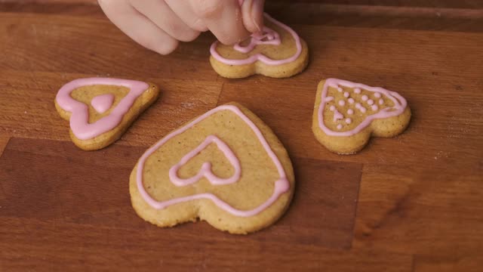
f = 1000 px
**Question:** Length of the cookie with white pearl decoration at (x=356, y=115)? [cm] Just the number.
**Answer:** 4.7

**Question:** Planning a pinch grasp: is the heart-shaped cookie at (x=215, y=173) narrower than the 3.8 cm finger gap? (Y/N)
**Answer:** N

